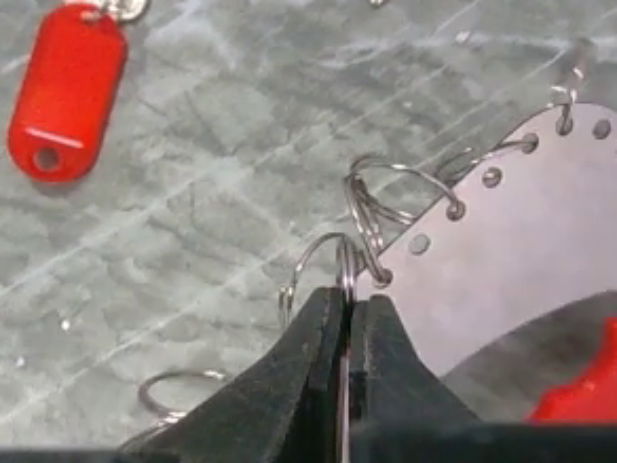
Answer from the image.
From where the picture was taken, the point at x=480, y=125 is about 21.9 cm away.
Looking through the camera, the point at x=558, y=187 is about 18.8 cm away.
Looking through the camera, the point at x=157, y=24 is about 23.0 cm away.
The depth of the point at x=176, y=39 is 22.9 cm.
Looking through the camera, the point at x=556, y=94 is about 21.8 cm away.
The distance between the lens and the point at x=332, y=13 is 22.6 cm.
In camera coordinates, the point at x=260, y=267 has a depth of 22.0 cm.
